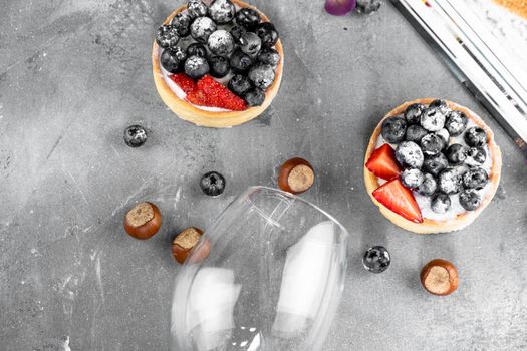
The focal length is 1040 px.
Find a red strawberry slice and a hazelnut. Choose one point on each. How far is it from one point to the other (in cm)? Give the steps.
Red strawberry slice: at (215, 95), depth ≈ 53.9 cm
Hazelnut: at (439, 277), depth ≈ 57.0 cm
Gap in the image plane ≈ 15.6 cm
Depth gap = 57.0 - 53.9 = 3.1 cm
Straight-line distance = √(gap in the image plane² + depth gap²) = √(15.6² + 3.1²) = 15.9 cm
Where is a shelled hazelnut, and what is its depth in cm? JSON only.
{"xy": [143, 221], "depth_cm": 56.8}
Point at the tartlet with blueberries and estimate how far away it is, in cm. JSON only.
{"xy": [432, 165], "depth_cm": 53.7}
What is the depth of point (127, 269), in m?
0.58
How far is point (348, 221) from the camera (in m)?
0.59
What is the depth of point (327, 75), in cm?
59.4
